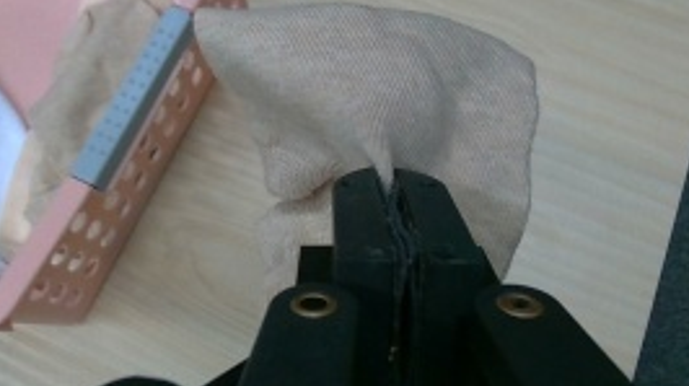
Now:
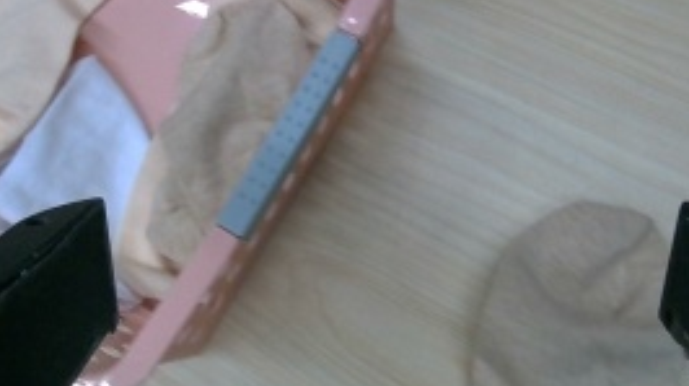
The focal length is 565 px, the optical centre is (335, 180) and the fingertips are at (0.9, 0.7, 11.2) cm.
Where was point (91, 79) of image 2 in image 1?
out of view
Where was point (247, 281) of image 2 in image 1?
[126, 250]
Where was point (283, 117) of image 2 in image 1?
[127, 81]
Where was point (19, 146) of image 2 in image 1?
out of view
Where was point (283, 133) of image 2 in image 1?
[127, 94]
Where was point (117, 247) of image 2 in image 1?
out of view
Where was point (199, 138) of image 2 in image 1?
[66, 117]
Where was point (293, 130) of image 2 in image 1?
[136, 91]
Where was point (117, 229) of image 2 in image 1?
out of view
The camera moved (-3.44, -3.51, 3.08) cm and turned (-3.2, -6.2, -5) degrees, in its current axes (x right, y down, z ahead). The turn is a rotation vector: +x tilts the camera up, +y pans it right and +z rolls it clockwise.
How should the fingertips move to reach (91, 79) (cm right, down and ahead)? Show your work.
Same point in image 1: out of view, so can't triangulate
Depth by eye: about 27.8 cm
Right of the camera = (x - centre x) * depth / focal length = (91 - 335) * 27.8 / 565 = -12.0 cm
Down from the camera = (y - centre y) * depth / focal length = (79 - 180) * 27.8 / 565 = -5.0 cm
Offset = (right, down, depth) - fingertips = (-12.0, -5.0, 27.8) - (0.9, 0.7, 11.2) = (-12.9, -5.7, 16.6) cm
Between the fingers? no
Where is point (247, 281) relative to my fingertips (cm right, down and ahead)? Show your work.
Same point in image 1: (126, 250)
Lens distortion: small
With the camera's turn undone = (126, 250) rotated by (3.2, 6.2, 5) degrees = (190, 201)
Shift in y = 201 - 281 = -80 px
Pixels from centre = 201 - 180 = 21 px
Depth = (focal length * move down - pixels from centre * move ahead) / shift = (565 * (-3.51) - 21 * 3.08) / (-80) = (-1983.15 - 64.68) / (-80) = -2047.83 / (-80) = 25.6 cm
Right of the camera = (x - centre x) * depth / focal length = (247 - 335) * 25.6 / 565 = -4.0 cm
Down from the camera = (y - centre y) * depth / focal length = (281 - 180) * 25.6 / 565 = 4.6 cm
Offset = (right, down, depth) - fingertips = (-4.0, 4.6, 25.6) - (0.9, 0.7, 11.2) = (-4.9, 3.9, 14.4) cm
Between the fingers? no
